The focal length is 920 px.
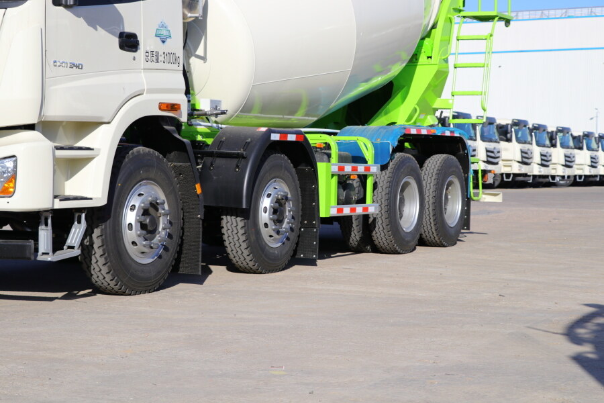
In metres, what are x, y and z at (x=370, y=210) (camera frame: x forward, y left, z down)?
(9.95, -0.74, 0.10)

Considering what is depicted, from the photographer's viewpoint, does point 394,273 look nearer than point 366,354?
No

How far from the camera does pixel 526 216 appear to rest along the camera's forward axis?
17.3m

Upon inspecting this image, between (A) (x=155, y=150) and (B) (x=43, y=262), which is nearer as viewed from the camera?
(A) (x=155, y=150)

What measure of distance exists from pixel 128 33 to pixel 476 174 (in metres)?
7.31

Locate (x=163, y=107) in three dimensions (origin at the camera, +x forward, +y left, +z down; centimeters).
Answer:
(730, 110, -75)

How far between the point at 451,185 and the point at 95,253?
6375 mm

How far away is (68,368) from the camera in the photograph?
15.4ft

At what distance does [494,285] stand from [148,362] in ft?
13.4

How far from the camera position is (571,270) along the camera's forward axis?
30.7 feet

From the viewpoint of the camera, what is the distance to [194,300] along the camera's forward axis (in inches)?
276

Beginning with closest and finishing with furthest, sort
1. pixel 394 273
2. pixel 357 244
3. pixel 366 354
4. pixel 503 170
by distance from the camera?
pixel 366 354
pixel 394 273
pixel 357 244
pixel 503 170

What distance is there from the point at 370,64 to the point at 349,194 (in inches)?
61.9

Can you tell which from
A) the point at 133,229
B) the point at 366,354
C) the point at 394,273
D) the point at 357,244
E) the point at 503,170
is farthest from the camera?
the point at 503,170

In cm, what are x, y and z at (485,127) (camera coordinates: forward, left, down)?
(3005, -597, -241)

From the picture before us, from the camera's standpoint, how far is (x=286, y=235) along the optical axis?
866 cm

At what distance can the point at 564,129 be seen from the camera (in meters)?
36.3

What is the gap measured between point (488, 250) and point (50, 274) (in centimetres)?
531

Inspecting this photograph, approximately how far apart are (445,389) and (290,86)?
16.6 ft

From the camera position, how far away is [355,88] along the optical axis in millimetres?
10453

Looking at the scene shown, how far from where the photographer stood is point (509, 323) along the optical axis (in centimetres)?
627

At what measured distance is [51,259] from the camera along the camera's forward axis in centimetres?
619

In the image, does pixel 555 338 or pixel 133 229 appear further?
pixel 133 229
